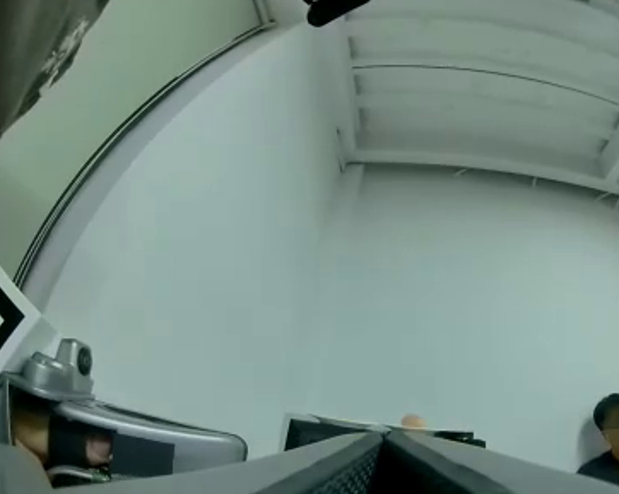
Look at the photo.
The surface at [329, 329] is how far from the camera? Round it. ~129 cm
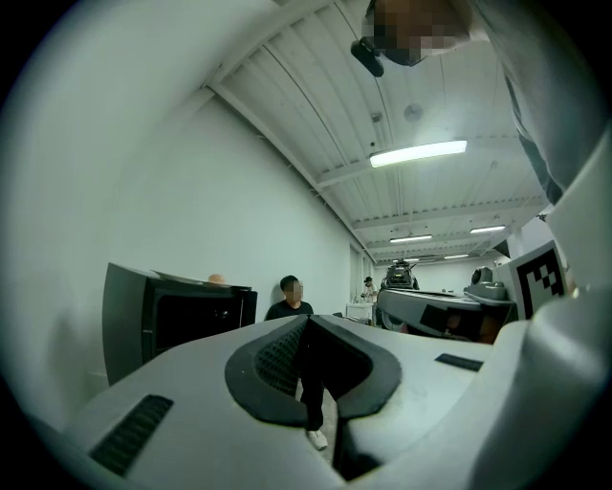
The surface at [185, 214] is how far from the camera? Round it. ~84 cm
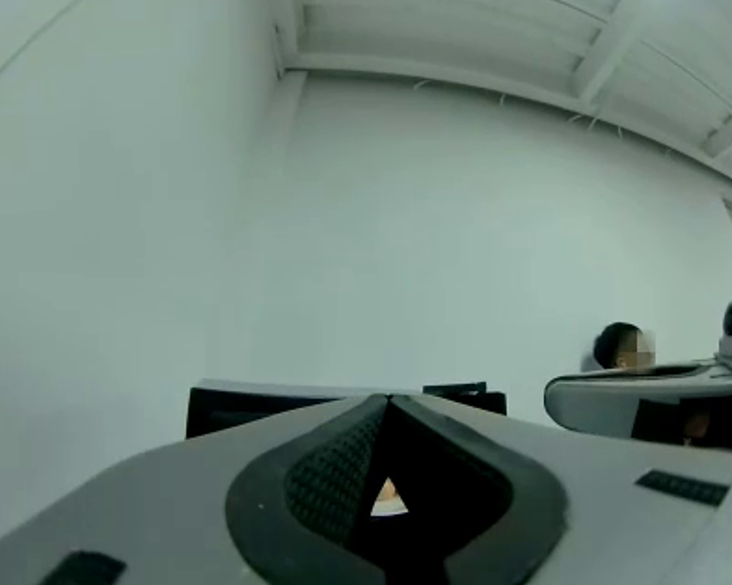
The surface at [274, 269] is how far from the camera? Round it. ~113 cm
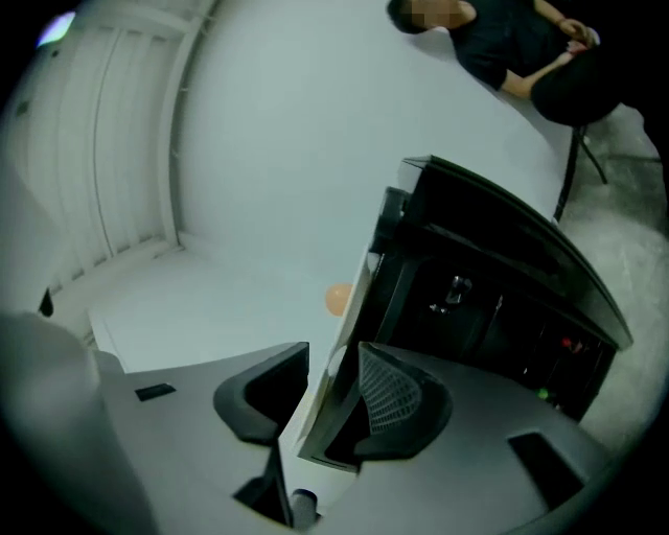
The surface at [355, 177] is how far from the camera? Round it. ~66 cm
